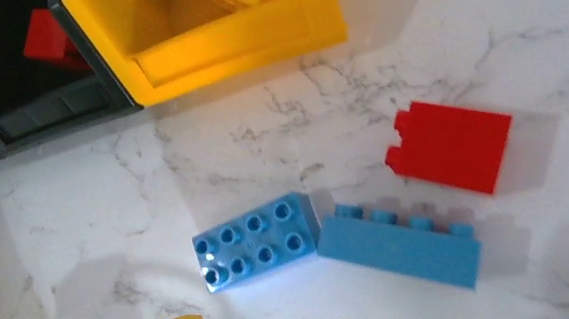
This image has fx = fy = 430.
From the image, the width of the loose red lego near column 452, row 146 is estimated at 0.04 m.
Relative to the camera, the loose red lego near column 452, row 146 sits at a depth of 0.17 m.
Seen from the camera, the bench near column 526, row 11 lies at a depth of 0.19 m.
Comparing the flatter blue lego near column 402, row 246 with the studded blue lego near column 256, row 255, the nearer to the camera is the flatter blue lego.
